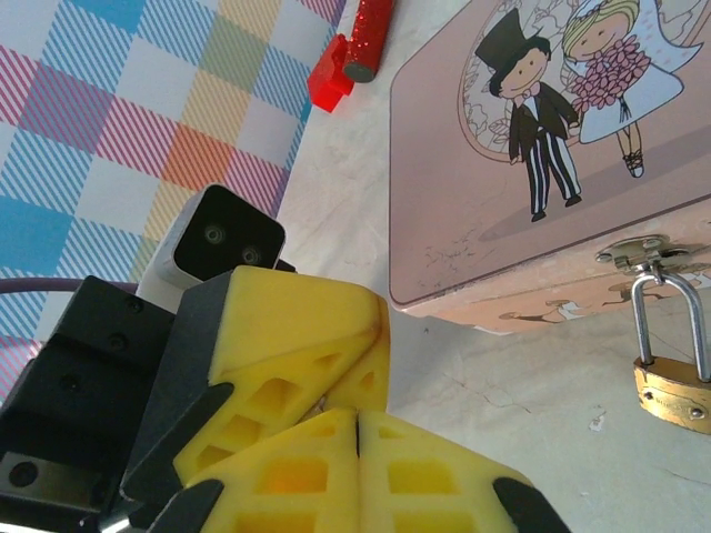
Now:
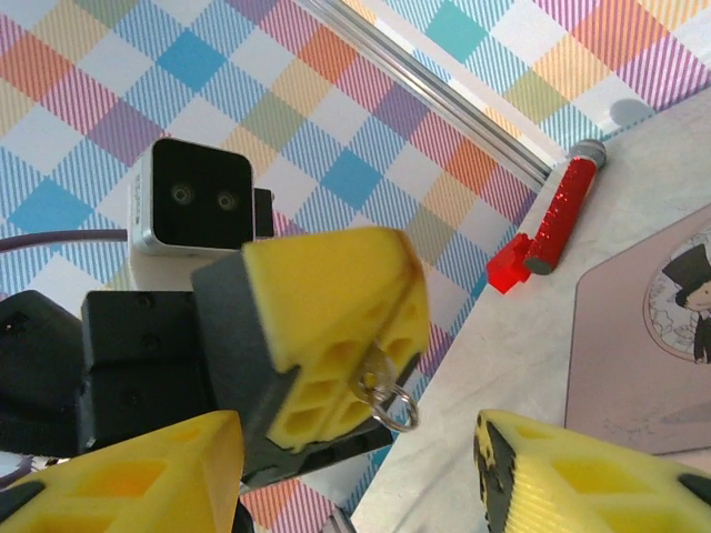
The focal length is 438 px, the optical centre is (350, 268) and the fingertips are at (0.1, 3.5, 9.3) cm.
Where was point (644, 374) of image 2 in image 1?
[461, 186]
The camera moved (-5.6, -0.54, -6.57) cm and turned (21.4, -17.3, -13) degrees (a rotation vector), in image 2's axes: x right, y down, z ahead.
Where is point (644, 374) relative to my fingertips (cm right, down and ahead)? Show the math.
Match in image 1: (461, 186)
Lens distortion: small, but the point shifts too little to triangulate reliably
Estimated depth ≈ 25.4 cm
Right of the camera ≈ 17.3 cm
Down from the camera ≈ 6.3 cm
Offset = (right, down, depth) − fingertips = (17.3, 6.3, 25.4) − (0.1, 3.5, 9.3) = (17.2, 2.8, 16.1) cm
Would the fingertips close on that exact spot? no
